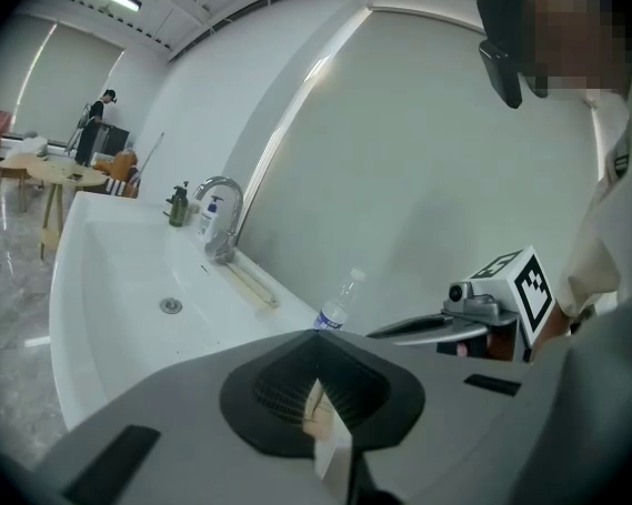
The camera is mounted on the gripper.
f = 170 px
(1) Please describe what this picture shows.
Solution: The picture shows a wide-angle view from a gripper-mounted camera of a white sink with a metal faucet, pump bottles and a clear plastic bottle beside it, while a person in dark clothing stands in the background of the room.
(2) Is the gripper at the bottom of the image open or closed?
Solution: It is unclear from this view.
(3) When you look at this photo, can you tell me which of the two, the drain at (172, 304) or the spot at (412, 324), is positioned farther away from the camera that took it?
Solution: the drain at (172, 304)
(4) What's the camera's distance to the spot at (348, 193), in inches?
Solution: Estimated at 24.1 in.
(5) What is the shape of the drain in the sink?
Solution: The drain is round.
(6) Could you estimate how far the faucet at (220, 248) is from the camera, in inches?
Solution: It's roughly 17.6 in from the lens.
